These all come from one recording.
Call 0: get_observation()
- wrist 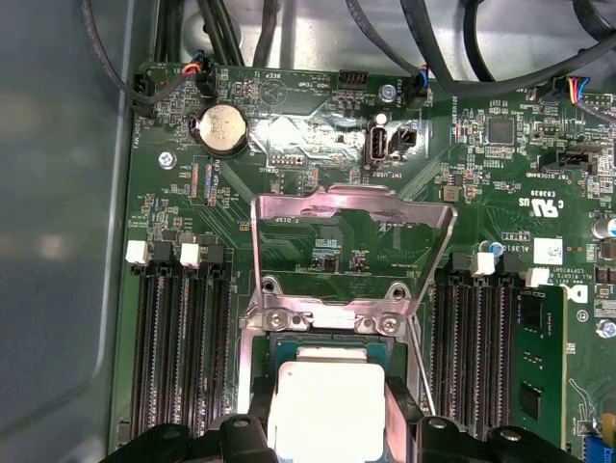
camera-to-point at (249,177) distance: 16.5 cm
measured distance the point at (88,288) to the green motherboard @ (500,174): 17.6 cm
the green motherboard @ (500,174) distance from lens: 16.9 cm
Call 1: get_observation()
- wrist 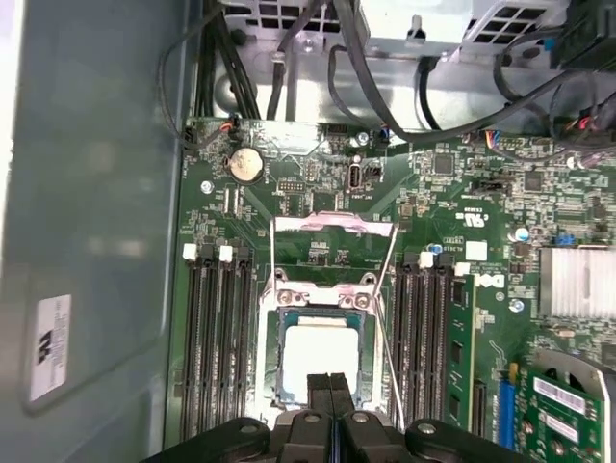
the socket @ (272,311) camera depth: 23.0 cm
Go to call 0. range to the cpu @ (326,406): 14.6 cm
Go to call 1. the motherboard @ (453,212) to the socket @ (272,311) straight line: 12.8 cm
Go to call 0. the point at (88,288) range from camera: 14.2 cm
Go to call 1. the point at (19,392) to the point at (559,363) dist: 22.8 cm
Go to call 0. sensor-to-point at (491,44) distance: 18.6 cm
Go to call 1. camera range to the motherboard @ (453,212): 23.8 cm
